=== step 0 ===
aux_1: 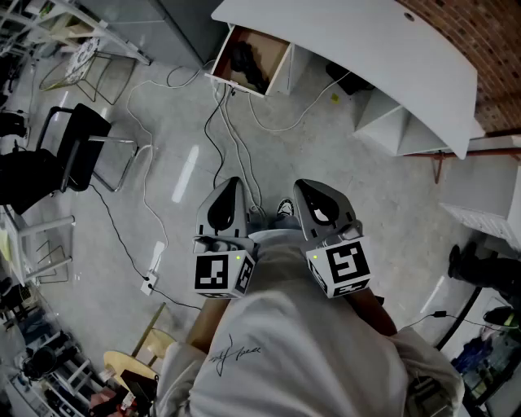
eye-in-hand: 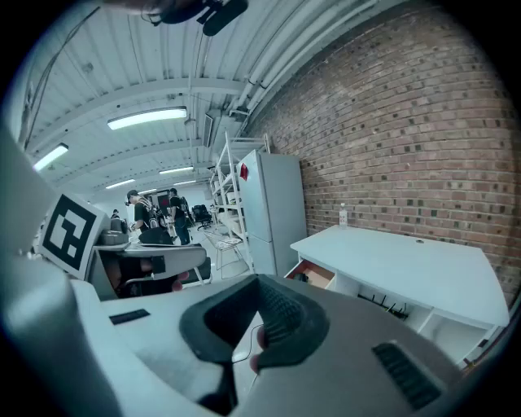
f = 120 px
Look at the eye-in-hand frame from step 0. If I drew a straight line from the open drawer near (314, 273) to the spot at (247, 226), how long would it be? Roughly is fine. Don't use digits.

ninety centimetres

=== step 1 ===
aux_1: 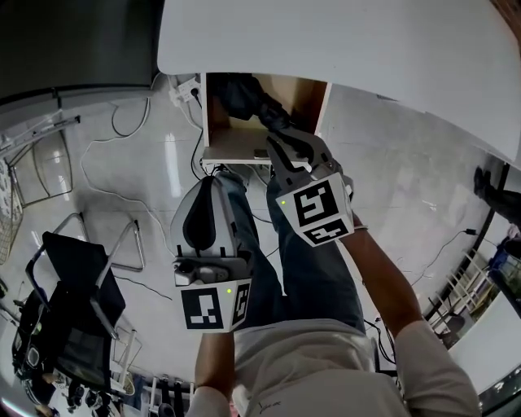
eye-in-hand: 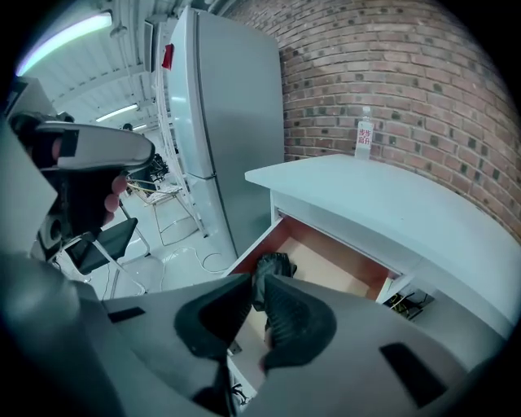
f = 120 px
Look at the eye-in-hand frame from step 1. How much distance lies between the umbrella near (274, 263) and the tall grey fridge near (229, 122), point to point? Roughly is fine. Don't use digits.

fifty-six centimetres

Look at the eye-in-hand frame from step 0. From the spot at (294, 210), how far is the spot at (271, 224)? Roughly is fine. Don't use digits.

thirty-two centimetres

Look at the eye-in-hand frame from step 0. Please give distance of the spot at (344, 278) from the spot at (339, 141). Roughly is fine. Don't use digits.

one hundred five centimetres

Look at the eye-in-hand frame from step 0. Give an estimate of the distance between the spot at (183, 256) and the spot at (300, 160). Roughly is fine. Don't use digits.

one hundred forty-six centimetres

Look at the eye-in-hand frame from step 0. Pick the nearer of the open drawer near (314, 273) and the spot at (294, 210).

the open drawer near (314, 273)

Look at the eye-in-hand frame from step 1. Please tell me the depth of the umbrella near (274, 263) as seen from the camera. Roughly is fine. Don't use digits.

twenty-eight centimetres

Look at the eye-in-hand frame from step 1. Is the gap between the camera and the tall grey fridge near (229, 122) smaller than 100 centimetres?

yes

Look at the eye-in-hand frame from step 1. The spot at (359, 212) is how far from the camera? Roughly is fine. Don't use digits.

twelve centimetres

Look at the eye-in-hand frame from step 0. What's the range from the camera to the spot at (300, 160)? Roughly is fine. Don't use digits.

one hundred thirty-two centimetres

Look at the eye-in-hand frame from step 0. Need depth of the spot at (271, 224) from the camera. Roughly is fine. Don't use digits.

one hundred eleven centimetres

